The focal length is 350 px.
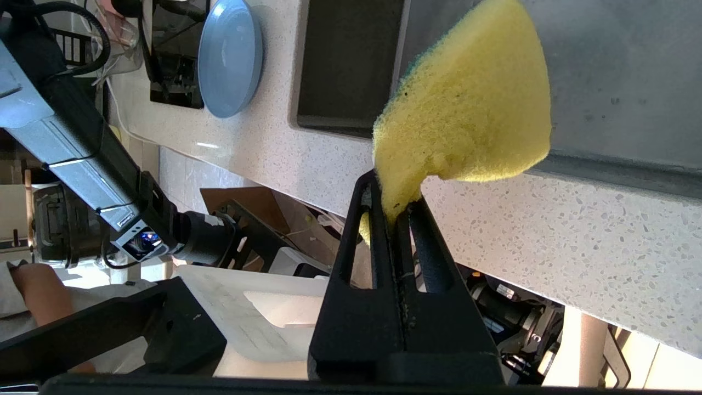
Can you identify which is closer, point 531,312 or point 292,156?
point 292,156

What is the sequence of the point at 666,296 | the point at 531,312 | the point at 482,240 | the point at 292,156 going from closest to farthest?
the point at 666,296 → the point at 482,240 → the point at 292,156 → the point at 531,312

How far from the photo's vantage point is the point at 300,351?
0.903ft

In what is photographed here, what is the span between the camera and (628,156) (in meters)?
0.413

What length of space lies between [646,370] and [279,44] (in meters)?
1.019

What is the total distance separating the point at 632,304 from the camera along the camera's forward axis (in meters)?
0.253

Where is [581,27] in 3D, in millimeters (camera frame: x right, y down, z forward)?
(286, -209, 438)

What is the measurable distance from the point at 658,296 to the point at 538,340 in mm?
872

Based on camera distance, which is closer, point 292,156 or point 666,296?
point 666,296

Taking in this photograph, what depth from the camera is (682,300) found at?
0.234 meters

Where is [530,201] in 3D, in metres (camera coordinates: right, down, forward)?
(0.150, 0.005, 0.298)

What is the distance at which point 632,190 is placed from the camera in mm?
252

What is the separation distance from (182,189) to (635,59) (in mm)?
3082

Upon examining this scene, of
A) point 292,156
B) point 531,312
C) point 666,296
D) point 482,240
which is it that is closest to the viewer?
point 666,296

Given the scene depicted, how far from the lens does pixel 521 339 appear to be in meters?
0.944

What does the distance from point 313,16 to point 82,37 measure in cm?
97.0

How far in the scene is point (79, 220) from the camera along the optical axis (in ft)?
3.593

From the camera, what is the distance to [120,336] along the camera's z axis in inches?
10.61

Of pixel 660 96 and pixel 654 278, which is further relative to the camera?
pixel 660 96

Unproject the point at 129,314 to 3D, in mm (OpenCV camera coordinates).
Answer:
(-171, 91, 270)

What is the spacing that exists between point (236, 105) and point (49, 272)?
34.65 inches

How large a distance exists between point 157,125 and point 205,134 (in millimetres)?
279

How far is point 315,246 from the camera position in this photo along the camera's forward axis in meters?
1.770
